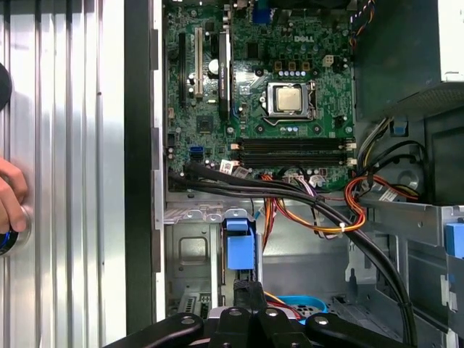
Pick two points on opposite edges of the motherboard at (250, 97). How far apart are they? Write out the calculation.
Real size ≈ 24.3 cm
Opposite edges: (167, 97), (351, 97)
Size in pixels = 351 - 167 = 184 px
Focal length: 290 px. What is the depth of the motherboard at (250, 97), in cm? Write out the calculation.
Depth = focal length · real size / size in pixels = 290 · 24.3 / 184 = 38.3 cm
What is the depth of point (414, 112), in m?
0.34
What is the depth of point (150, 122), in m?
0.21
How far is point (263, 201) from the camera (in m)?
0.32
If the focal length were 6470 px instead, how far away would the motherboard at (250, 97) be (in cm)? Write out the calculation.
Depth = focal length · real size / size in pixels = 6470 · 24.3 / 184 = 854.5 cm
